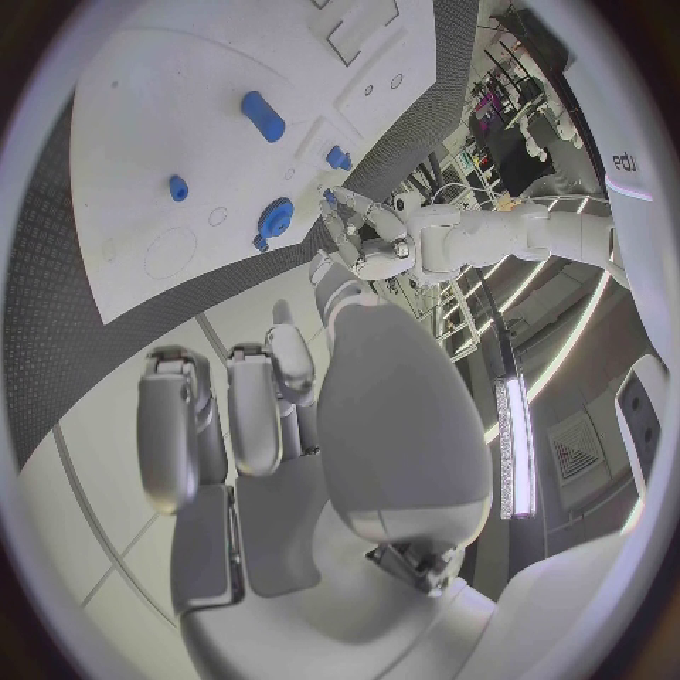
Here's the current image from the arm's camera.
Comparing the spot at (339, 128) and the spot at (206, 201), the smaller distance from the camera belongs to the spot at (206, 201).
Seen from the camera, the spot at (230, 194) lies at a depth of 6.7 inches.
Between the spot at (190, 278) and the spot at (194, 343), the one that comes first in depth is the spot at (190, 278).
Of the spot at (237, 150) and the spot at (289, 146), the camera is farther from the spot at (289, 146).
